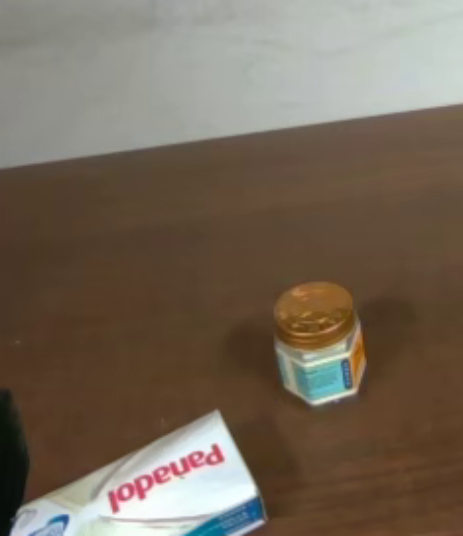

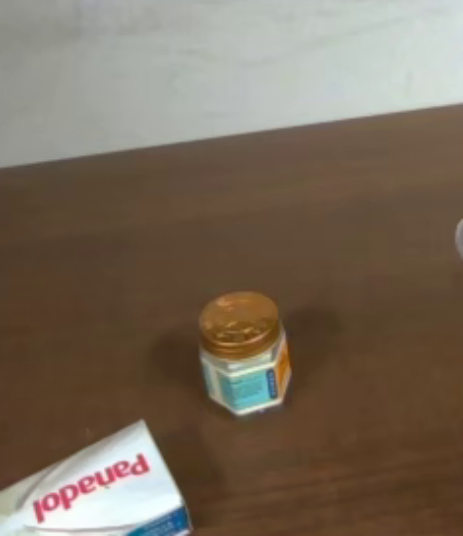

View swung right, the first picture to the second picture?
yes
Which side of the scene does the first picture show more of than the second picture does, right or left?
left
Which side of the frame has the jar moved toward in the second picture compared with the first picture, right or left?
left
